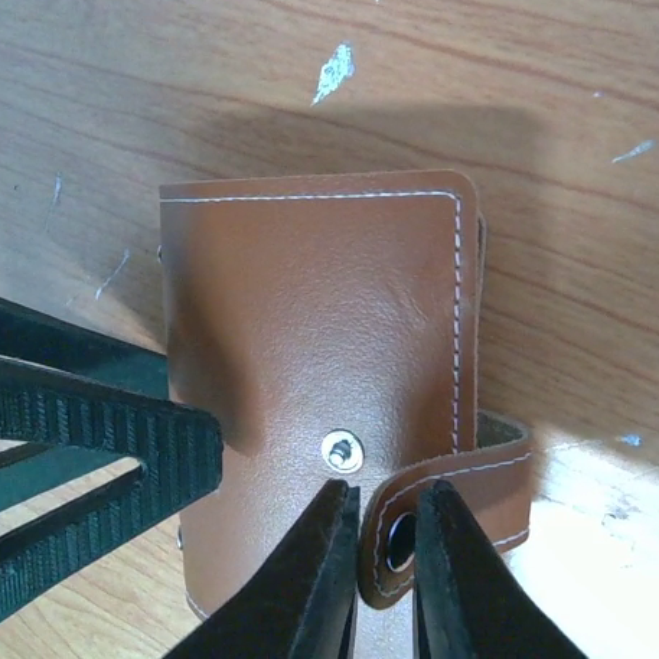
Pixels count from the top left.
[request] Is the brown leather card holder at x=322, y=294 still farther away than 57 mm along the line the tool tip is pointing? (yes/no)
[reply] no
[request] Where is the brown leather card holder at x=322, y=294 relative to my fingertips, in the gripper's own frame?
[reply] 13 mm to the left, 28 mm up, 23 mm forward
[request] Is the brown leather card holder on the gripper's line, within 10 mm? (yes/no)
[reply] no
